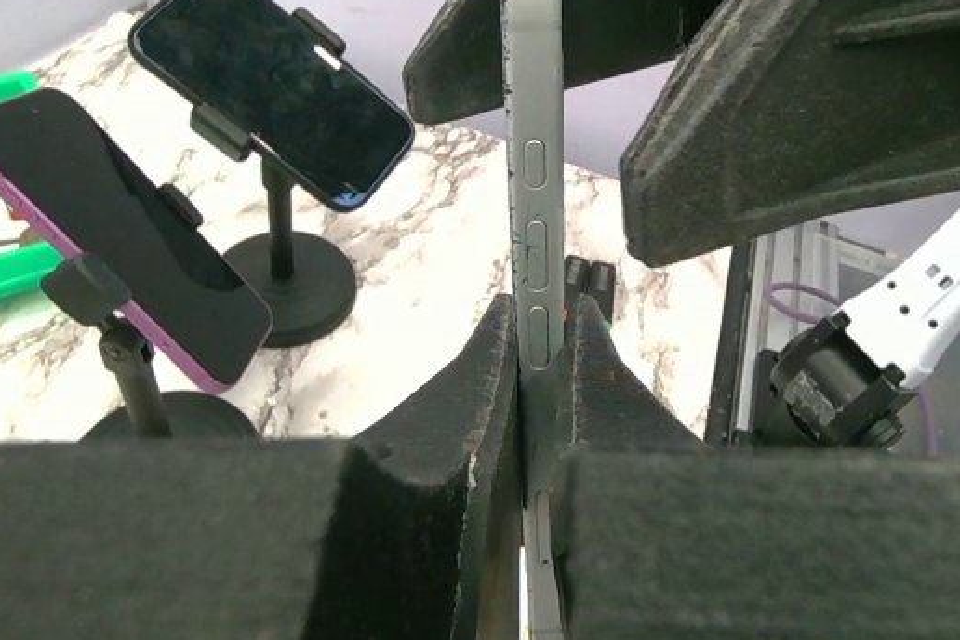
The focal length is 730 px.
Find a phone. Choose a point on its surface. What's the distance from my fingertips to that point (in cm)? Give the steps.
Where the fingertips would meet: at (549, 313), depth ~ 14.9 cm
Phone: at (224, 45), depth ~ 40.0 cm
Ahead = object depth - fingertip depth = 40.0 - 14.9 = 25.1 cm
Right of the fingertips ~ -19.2 cm
Down from the fingertips ~ -11.6 cm
Total distance = sqrt(ahead**2 + right**2 + down**2) = sqrt(25.1**2 + (-19.2)**2 + (-11.6)**2) = 33.7 cm
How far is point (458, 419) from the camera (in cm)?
8.4
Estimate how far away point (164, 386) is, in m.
0.503
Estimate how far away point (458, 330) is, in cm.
57.5
